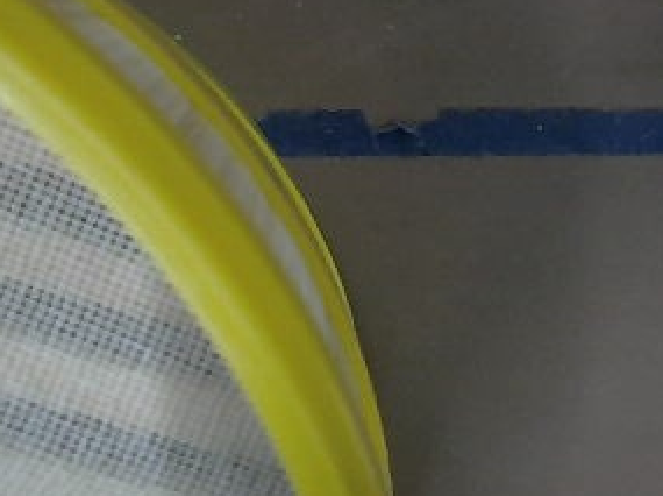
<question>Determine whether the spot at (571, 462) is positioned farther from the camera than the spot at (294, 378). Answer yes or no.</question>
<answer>yes</answer>
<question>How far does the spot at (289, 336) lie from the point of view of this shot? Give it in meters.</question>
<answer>approx. 0.113 metres</answer>
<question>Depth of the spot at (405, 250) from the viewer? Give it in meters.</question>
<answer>approx. 0.239 metres</answer>
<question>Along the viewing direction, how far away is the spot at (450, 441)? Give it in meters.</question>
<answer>approx. 0.251 metres</answer>
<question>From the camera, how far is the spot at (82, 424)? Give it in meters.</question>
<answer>approx. 0.149 metres</answer>
